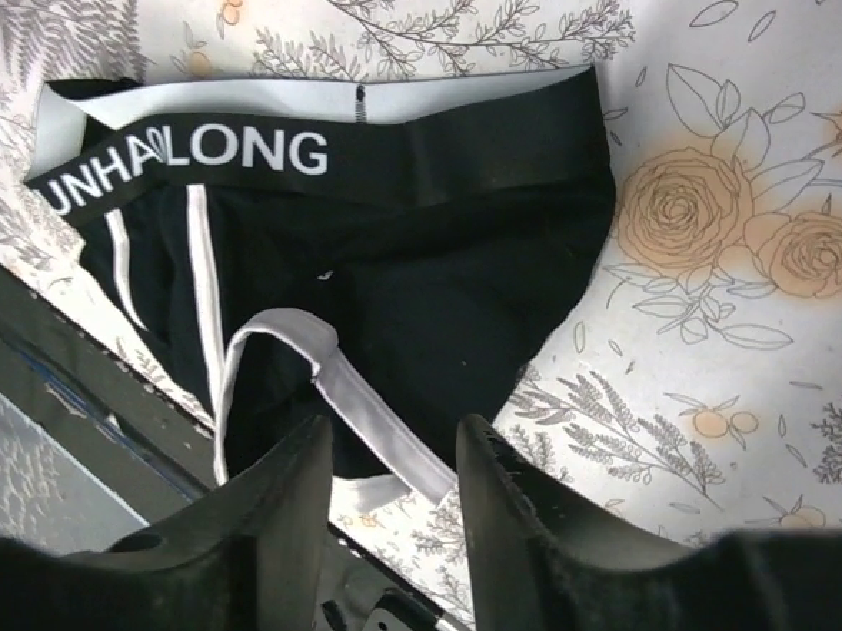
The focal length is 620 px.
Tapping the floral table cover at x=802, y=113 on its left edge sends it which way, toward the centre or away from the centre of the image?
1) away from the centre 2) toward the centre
1)
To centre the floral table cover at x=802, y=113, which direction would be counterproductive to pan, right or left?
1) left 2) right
1)
